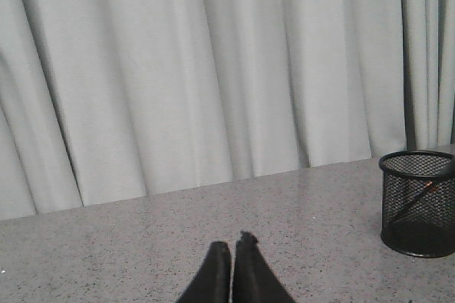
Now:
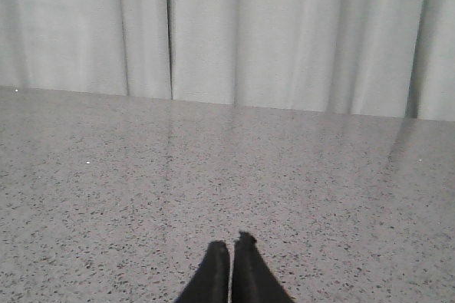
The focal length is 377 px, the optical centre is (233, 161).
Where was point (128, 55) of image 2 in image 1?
[28, 176]
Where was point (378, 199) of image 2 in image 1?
[283, 275]
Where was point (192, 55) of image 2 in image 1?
[94, 161]
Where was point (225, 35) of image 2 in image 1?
[122, 137]
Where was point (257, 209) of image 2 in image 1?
out of view
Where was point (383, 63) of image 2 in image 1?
[269, 129]
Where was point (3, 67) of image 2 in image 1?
out of view
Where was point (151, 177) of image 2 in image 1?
out of view
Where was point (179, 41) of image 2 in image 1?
[78, 152]
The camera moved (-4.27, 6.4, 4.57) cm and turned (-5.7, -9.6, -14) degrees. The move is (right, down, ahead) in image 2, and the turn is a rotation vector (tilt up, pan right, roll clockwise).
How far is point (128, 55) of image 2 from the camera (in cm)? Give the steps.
Same point in image 1: (28, 176)
Lens distortion: small
With the camera's turn undone = (28, 176) rotated by (5.7, 9.6, 14) degrees = (109, 100)
Parallax in y = 100 - 55 = 45 px
Pixels from centre = 100 - 161 = -61 px
Depth = (focal length * move down - pixels from centre * move ahead) / parallax = (377 * 6.4 - (-61) * 4.57) / 45 = (2412.8 - (-278.77)) / 45 = 2691.57 / 45 = 59.8 cm
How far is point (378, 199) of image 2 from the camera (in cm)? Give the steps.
Same point in image 1: (283, 275)
Lens distortion: small
With the camera's turn undone = (283, 275) rotated by (5.7, 9.6, 14) degrees = (321, 255)
Parallax in x = 321 - 378 = -57 px
Pixels from centre = 321 - 233 = 88 px
Depth = (focal length * move right - pixels from centre * move ahead) / parallax = (377 * (-4.27) - 88 * 4.57) / (-57) = (-1609.79 - 402.16) / (-57) = -2011.95 / (-57) = 35.3 cm
